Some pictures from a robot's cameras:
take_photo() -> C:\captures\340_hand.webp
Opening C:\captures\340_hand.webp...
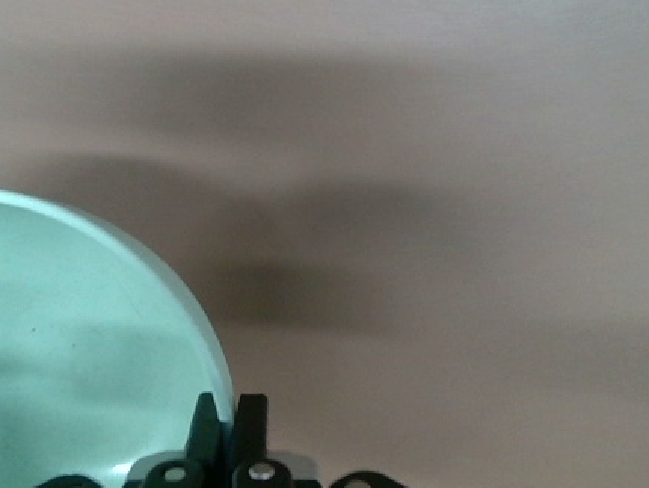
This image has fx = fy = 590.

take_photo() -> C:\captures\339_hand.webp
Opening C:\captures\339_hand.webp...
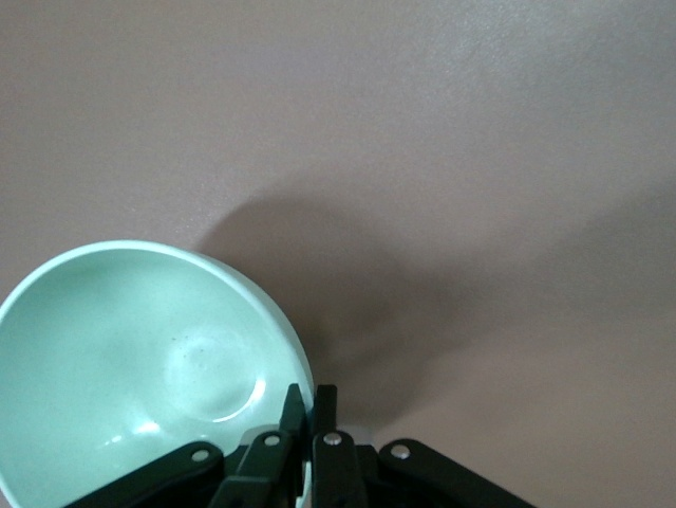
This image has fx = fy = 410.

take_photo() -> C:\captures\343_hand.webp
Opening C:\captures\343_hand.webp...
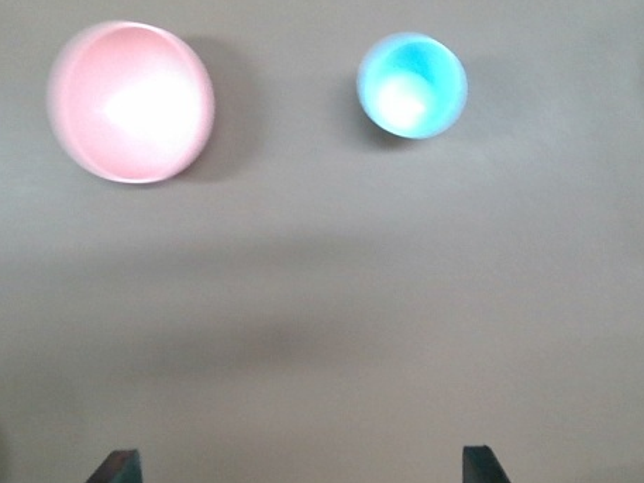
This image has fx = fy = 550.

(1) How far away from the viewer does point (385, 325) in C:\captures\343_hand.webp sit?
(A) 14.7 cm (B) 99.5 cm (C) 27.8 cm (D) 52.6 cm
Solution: D
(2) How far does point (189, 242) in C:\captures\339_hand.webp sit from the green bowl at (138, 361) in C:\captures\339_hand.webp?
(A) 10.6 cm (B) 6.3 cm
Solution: B
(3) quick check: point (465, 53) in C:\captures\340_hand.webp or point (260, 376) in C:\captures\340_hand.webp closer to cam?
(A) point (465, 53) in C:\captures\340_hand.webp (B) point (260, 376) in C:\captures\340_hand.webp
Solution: A
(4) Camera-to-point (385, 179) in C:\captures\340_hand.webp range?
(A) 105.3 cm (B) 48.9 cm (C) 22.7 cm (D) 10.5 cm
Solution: C
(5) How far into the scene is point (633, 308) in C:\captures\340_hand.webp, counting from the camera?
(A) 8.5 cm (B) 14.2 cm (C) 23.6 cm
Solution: C
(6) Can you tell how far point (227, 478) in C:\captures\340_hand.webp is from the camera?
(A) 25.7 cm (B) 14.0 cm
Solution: B
